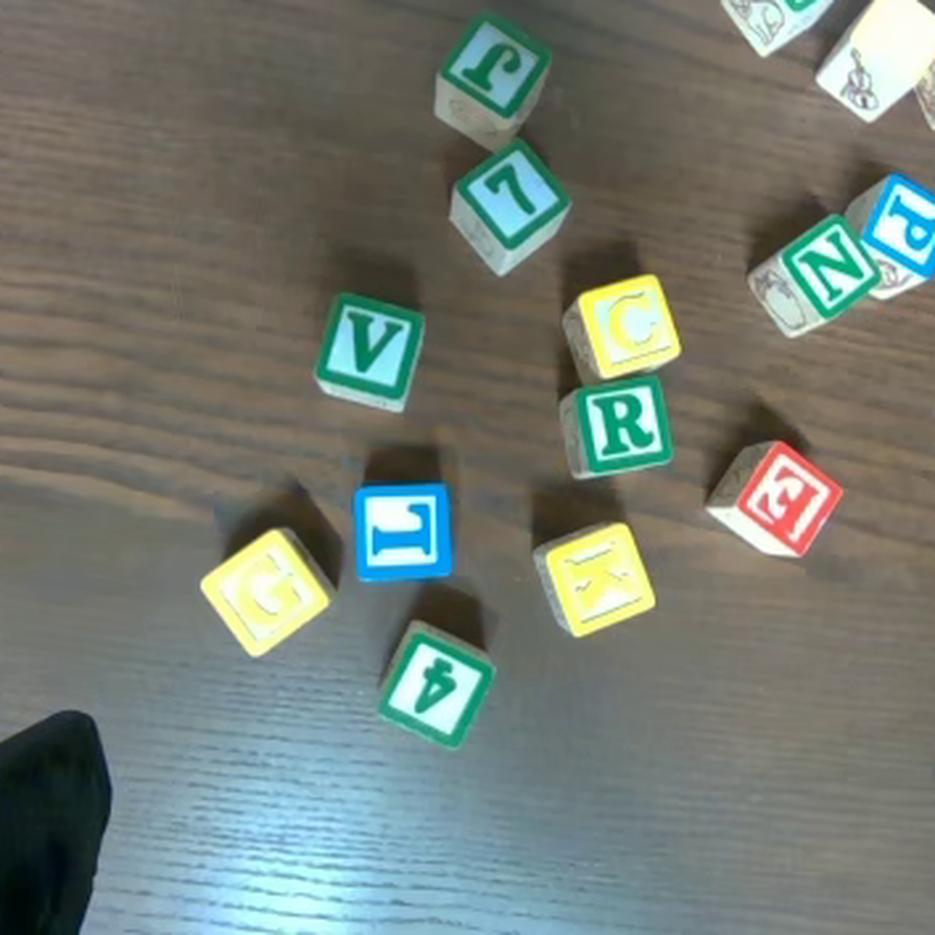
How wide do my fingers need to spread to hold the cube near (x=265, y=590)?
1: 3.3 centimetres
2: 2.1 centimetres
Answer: 1: 3.3 centimetres
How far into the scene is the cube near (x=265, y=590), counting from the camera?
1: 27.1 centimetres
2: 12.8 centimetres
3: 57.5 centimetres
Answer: 1: 27.1 centimetres
